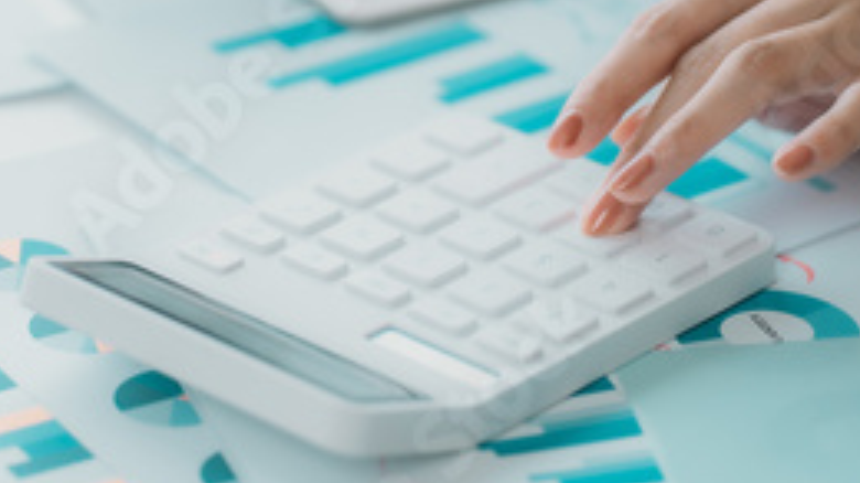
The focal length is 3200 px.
Q1. Determine whether the document with bar chart at <425, 77> or the calculator display screen is closer to the camera.
A1. The calculator display screen.

Q2. Could you work out the distance between the calculator display screen at <239, 332> and the document with bar chart at <425, 77>, in inches? No need to be exact. Don't use digits.
A2. Six inches.

